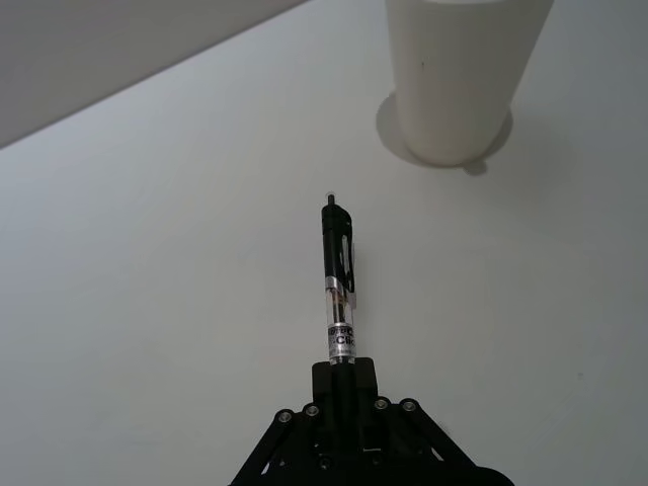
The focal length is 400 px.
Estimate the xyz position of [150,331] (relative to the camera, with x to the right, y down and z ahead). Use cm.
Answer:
(-10.1, 5.4, 22.8)

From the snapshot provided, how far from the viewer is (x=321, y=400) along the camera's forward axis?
0.157 metres

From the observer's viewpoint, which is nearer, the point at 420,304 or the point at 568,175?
the point at 420,304

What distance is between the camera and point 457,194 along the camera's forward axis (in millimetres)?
256

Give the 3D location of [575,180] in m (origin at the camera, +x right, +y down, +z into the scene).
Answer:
(0.160, -0.036, 0.254)

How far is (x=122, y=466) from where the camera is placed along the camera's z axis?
0.196 metres

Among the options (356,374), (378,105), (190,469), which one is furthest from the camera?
(378,105)

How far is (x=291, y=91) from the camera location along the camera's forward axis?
12.17 inches

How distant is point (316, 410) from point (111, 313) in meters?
0.150

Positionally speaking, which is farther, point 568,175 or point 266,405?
point 568,175

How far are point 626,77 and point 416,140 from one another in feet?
0.561

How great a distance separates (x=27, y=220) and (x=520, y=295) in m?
0.320

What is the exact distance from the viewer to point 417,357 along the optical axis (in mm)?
209

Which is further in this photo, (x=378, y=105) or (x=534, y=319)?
(x=378, y=105)

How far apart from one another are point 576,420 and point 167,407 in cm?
20.5

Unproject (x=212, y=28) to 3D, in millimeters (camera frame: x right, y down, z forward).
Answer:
(-107, -196, 373)

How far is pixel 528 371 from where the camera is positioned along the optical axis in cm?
20.2

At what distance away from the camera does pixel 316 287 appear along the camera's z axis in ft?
0.773

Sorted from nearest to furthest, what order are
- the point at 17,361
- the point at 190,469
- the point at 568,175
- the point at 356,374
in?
1. the point at 356,374
2. the point at 190,469
3. the point at 17,361
4. the point at 568,175

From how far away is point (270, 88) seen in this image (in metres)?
0.312

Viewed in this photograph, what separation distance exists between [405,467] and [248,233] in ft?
0.555

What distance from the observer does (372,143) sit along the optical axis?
0.925ft

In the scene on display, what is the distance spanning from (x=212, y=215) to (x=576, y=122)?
0.848ft
